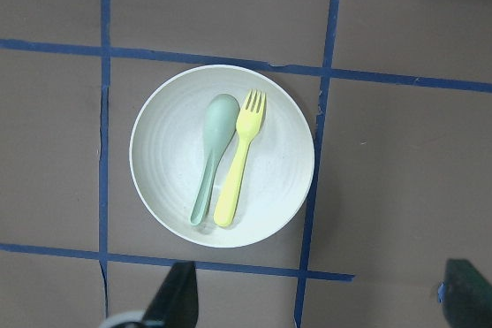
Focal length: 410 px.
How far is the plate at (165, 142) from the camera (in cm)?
43.0
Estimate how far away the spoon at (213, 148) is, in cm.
44.7
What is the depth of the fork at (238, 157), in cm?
45.1
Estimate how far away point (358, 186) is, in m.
0.470
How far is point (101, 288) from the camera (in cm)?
49.3
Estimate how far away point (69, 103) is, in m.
0.450
